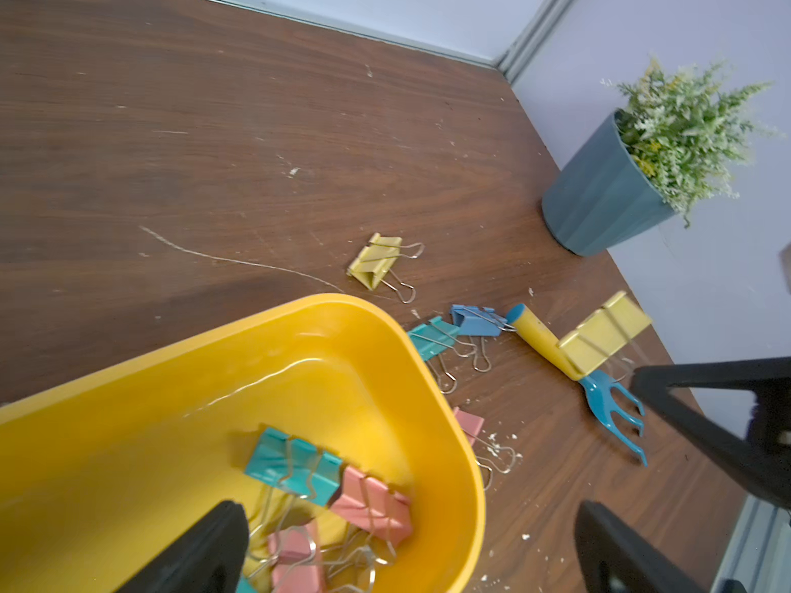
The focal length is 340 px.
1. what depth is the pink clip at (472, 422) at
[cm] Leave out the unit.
27
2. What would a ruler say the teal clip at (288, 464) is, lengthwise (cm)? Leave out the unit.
5
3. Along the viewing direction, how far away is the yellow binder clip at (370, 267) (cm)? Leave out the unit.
29
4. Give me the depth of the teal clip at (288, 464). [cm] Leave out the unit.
20
